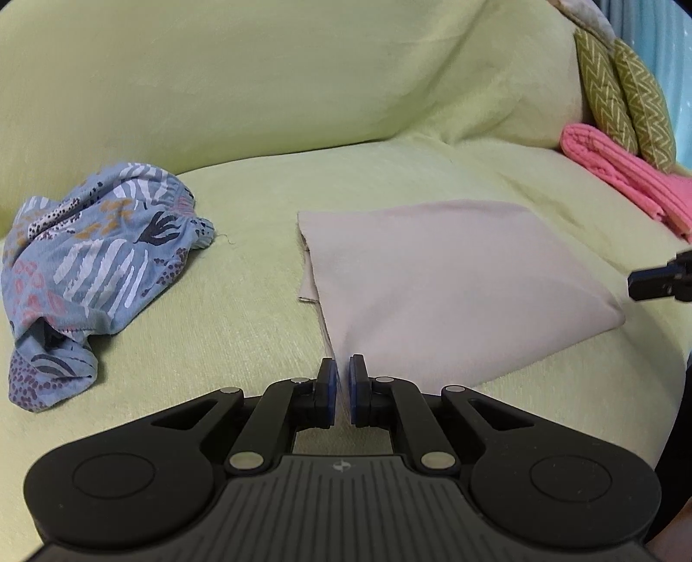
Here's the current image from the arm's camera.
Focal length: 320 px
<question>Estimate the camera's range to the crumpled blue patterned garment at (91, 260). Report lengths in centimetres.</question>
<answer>around 17.3 cm</answer>
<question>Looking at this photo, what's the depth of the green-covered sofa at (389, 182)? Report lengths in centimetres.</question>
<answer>around 37.0 cm</answer>
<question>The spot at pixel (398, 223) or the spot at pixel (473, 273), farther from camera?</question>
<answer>the spot at pixel (398, 223)</answer>
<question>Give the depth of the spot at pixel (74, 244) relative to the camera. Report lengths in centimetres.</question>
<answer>around 17.1 cm</answer>
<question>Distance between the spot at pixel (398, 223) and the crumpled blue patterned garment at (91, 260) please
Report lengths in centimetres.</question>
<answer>around 24.4 cm</answer>
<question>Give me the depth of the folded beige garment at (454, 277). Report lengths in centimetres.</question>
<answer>around 22.6 cm</answer>
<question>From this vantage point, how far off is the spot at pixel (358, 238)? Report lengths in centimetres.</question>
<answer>around 25.1 cm</answer>
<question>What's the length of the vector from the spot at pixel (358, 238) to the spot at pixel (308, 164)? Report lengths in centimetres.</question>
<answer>around 21.3 cm</answer>
